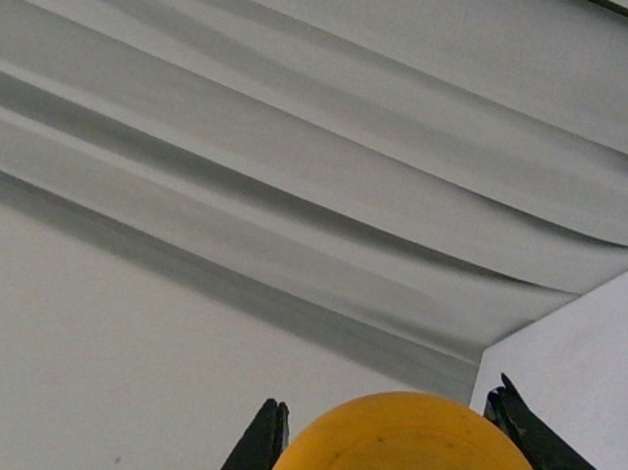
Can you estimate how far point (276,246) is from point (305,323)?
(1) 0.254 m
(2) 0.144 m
(2) 0.144 m
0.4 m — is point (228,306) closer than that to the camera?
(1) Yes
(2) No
(2) No
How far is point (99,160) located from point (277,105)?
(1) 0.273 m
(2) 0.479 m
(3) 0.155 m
(1) 0.273 m
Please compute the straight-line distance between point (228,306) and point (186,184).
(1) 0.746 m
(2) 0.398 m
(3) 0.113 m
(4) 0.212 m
(4) 0.212 m
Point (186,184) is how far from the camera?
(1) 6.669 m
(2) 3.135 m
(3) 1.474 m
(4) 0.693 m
(4) 0.693 m
